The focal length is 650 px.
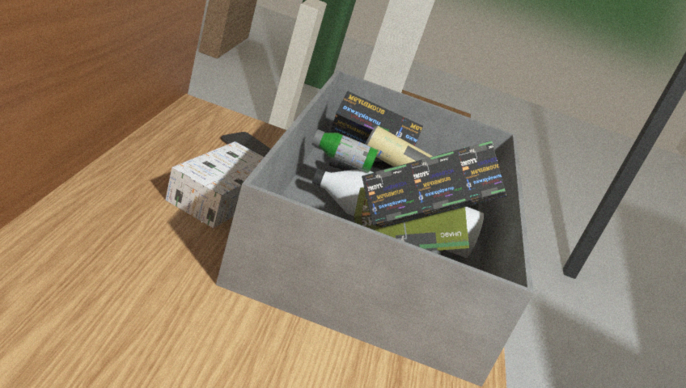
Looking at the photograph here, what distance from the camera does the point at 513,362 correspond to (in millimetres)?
2433

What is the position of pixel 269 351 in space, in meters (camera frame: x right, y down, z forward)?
(-0.095, 0.204, 0.847)

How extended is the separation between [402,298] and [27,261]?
19.56 inches

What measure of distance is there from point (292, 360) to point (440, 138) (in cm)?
69.7

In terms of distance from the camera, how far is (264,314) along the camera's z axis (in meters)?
0.907

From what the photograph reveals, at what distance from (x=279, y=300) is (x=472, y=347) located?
0.273 meters

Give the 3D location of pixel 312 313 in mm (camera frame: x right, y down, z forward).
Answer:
(-43, 167, 915)

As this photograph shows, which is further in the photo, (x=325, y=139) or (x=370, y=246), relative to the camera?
(x=325, y=139)

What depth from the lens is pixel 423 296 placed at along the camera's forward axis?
0.867 m

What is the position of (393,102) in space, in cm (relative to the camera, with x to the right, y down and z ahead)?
(10.7, -19.4, 138.0)

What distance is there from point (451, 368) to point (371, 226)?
250mm

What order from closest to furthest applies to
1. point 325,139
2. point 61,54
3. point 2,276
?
point 2,276 < point 61,54 < point 325,139

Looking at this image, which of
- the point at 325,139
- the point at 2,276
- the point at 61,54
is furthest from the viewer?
the point at 325,139

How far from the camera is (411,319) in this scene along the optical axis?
34.91 inches

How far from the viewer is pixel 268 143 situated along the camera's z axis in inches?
54.13

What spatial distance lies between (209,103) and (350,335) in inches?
29.11

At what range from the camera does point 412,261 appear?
0.848 m

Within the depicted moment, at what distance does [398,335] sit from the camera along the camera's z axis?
902 mm

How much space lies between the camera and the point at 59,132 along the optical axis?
0.960 m

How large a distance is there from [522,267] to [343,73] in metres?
0.645

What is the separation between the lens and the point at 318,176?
1189mm

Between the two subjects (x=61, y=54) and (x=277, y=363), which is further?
(x=61, y=54)
